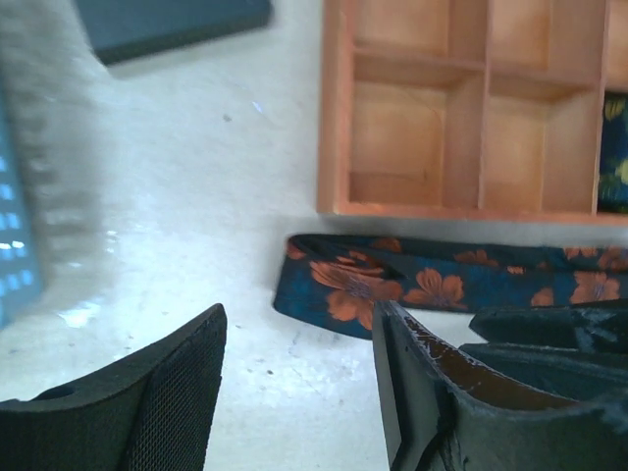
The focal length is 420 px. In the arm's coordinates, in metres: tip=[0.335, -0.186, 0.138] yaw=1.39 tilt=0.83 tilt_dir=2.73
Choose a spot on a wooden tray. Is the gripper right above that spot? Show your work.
Wooden tray: pixel (467, 82)
Spot straight below the gripper: (266, 273)
Offset right in the picture: about 0.121 m
Offset up in the picture: about 0.121 m
Picture right, in the arm's axes = (cos(yaw), sin(yaw)) = (cos(1.39), sin(1.39)) = (0.180, 0.984)
Picture up, in the arm's axes = (-sin(yaw), cos(yaw)) = (-0.984, 0.180)
Move = offset right * picture right + offset up * picture up = 0.121 * (0.180, 0.984) + 0.121 * (-0.984, 0.180) = (-0.097, 0.141) m
Goal = tip + move = (0.335, -0.186) + (-0.097, 0.141) = (0.238, -0.045) m
Length of the move = sqrt((-0.097)^2 + 0.141^2) = 0.171 m
Lined up (within 0.02 m)? 0.171 >= 0.02, so no
